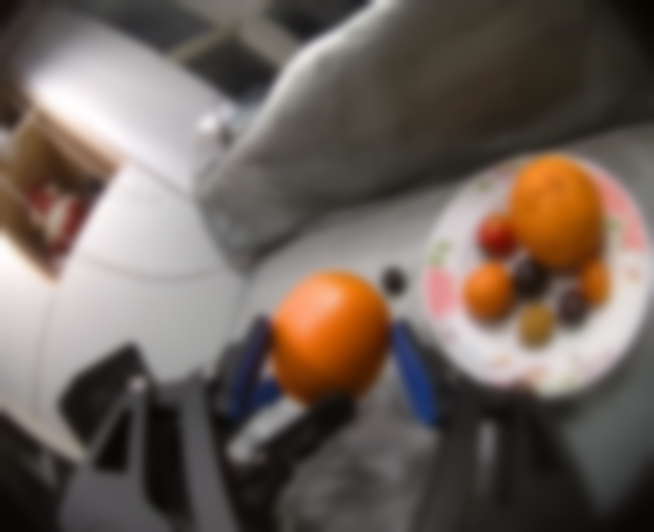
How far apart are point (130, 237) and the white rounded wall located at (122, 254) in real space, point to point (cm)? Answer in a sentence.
The distance separating point (130, 237) and the white rounded wall located at (122, 254) is roughly 3.7 cm.

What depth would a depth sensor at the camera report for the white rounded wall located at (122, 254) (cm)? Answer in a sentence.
The white rounded wall located at (122, 254) sits 36.6 cm from the camera.

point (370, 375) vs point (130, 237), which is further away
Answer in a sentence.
Between point (130, 237) and point (370, 375), the one that lies farther from the camera is point (130, 237).

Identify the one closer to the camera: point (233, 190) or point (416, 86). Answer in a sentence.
Comparing point (233, 190) and point (416, 86), the smaller distance from the camera belongs to point (416, 86).

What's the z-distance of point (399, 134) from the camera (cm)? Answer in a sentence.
The camera sees point (399, 134) at a depth of 21.0 cm.

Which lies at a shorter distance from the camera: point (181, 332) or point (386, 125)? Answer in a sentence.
Comparing point (181, 332) and point (386, 125), the smaller distance from the camera belongs to point (386, 125).

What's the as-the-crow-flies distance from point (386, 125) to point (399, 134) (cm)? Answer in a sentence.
A string stretched from point (386, 125) to point (399, 134) would measure 1.5 cm.

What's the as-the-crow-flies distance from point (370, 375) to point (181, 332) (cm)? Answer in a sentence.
Point (181, 332) lies at a distance from point (370, 375) of about 45.4 cm.

